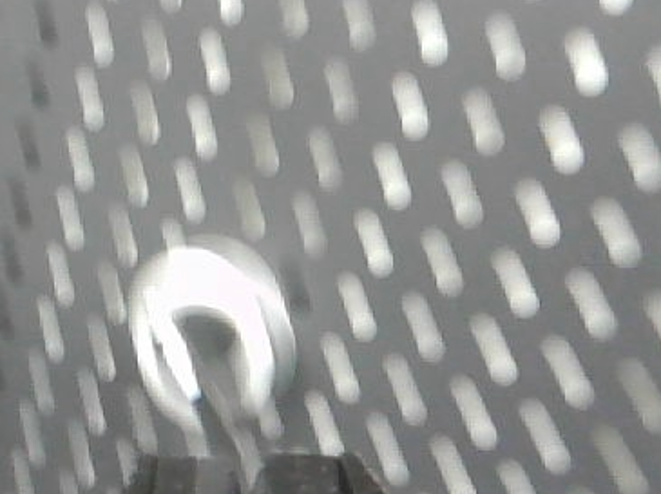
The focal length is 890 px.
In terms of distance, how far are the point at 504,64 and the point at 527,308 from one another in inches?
1.99

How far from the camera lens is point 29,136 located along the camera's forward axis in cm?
21.5

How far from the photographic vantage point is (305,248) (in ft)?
0.666

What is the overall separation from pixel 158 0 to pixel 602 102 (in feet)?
0.319

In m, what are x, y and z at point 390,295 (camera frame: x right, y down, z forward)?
(0.013, 0.011, 0.196)

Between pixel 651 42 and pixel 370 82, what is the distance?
0.054 meters

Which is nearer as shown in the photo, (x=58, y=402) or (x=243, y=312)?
(x=243, y=312)

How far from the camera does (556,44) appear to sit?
0.188m

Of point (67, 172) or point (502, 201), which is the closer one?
point (502, 201)

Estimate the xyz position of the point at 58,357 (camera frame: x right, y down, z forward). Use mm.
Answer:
(-72, 29, 233)

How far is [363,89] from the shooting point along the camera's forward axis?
0.190 metres

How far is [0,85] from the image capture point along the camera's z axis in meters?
0.216

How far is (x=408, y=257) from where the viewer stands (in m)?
0.191

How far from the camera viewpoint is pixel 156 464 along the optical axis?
0.107 m

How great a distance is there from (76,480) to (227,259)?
8.6 cm

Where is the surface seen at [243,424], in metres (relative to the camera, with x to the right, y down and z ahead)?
(-0.022, 0.046, 0.227)

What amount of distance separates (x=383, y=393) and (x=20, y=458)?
10.8cm

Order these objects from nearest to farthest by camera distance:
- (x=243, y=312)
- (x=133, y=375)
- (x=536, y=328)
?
1. (x=536, y=328)
2. (x=243, y=312)
3. (x=133, y=375)

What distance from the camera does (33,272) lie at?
8.73 inches

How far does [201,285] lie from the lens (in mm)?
205

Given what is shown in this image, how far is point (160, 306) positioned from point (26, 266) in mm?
39

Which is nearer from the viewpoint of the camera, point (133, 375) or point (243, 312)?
point (243, 312)

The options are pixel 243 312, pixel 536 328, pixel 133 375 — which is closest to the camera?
pixel 536 328
